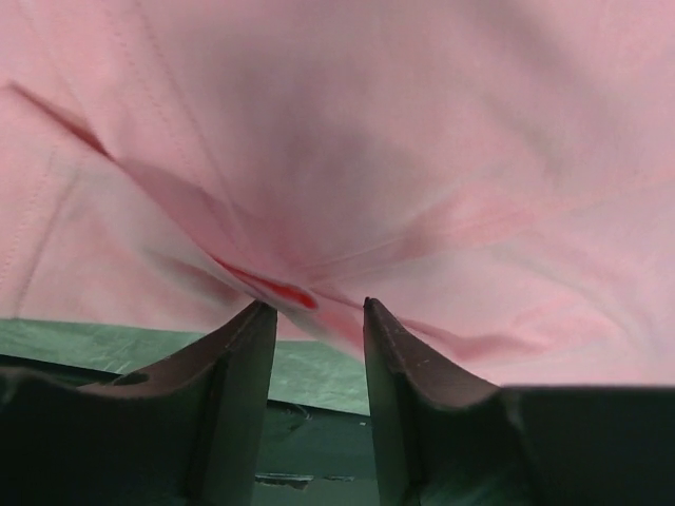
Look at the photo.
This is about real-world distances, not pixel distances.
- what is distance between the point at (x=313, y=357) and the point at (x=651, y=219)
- Approximately 0.169 m.
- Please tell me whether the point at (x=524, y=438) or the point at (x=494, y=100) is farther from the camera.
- The point at (x=494, y=100).
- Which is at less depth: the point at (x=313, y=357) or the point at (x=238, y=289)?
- The point at (x=238, y=289).
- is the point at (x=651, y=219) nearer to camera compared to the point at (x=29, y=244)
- No.
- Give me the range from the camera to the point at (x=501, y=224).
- Approximately 0.167 m.
